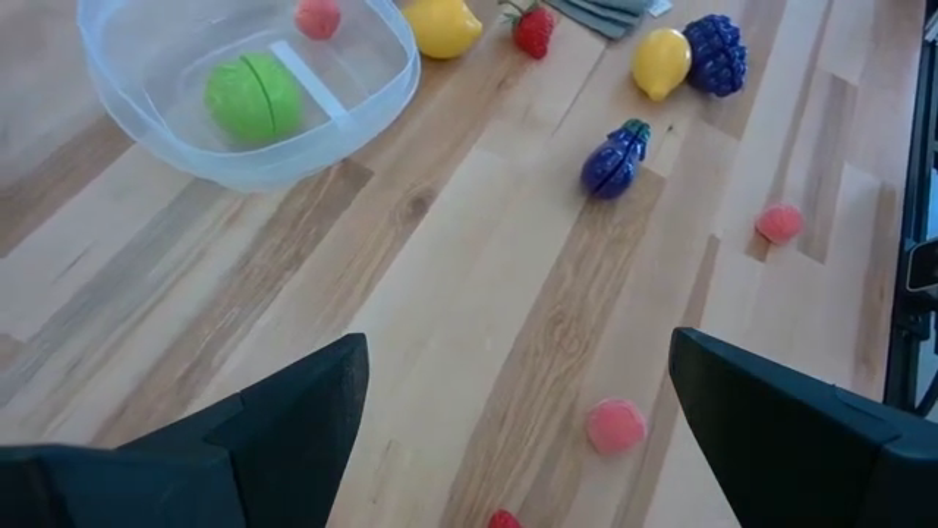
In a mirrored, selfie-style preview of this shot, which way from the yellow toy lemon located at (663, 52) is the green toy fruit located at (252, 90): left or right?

right

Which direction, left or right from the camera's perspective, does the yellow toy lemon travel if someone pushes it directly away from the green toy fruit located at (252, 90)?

right

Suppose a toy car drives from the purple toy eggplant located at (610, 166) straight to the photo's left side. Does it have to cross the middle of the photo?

yes

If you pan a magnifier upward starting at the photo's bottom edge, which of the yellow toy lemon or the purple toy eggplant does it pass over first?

the purple toy eggplant

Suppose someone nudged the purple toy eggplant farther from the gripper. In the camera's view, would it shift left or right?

right

